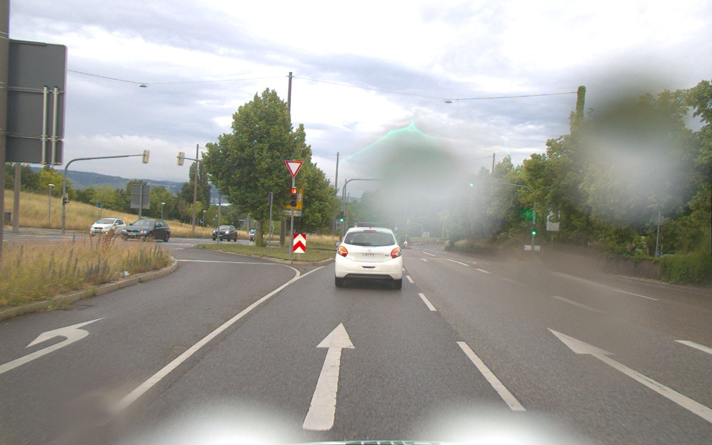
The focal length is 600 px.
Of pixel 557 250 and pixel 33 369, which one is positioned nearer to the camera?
pixel 33 369

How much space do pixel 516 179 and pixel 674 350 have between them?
44812 millimetres

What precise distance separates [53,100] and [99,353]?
7.15 metres

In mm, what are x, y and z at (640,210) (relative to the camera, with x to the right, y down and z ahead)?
(13955, -426, 29934)

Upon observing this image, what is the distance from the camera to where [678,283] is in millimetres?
22271

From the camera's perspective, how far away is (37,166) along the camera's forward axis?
12085mm

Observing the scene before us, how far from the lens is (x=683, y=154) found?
19844 mm

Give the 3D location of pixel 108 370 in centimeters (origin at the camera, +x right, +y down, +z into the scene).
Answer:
(-258, 147, 609)

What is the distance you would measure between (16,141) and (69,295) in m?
3.51

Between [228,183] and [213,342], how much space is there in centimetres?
3153

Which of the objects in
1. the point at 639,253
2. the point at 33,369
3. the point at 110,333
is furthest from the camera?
the point at 639,253

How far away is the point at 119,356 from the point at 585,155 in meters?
36.0

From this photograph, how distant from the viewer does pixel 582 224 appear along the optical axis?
117 feet

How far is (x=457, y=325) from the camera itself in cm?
939

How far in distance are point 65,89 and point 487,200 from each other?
53503 millimetres

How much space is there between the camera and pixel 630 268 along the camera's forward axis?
2761 centimetres

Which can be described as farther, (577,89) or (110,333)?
(577,89)

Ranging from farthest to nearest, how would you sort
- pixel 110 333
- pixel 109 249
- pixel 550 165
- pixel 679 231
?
pixel 550 165 > pixel 679 231 > pixel 109 249 > pixel 110 333

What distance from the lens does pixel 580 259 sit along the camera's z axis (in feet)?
114

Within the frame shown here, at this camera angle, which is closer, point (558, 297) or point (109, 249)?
point (558, 297)

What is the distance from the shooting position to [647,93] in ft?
94.2

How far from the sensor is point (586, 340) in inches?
333

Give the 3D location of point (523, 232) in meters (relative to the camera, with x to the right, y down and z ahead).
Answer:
(14.42, 1.15, 53.39)
